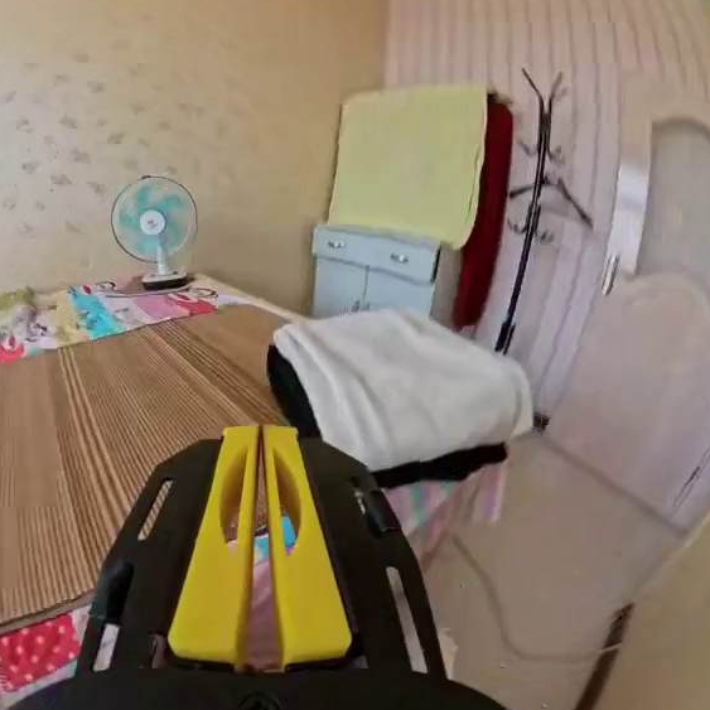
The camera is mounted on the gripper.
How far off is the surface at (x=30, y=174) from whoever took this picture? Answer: 3.5 ft.
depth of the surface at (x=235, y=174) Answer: 5.7 ft.
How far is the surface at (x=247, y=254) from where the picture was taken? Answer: 6.4 ft.
